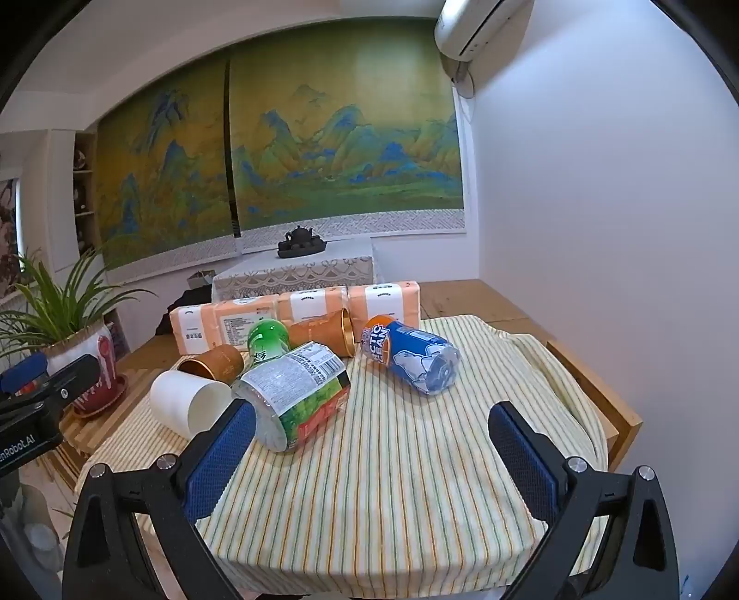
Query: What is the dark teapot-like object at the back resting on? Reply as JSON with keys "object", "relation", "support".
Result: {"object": "dark teapot-like object", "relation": "on", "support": "lace-covered stand"}
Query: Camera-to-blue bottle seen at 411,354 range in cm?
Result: 31.1
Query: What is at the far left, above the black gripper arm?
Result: It is a potted plant with long, thin green leaves.
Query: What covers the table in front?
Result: A striped tablecloth
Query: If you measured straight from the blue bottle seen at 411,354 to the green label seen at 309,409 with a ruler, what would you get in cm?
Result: 12.8
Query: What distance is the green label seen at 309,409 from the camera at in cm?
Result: 24.3
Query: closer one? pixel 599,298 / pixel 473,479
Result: pixel 473,479
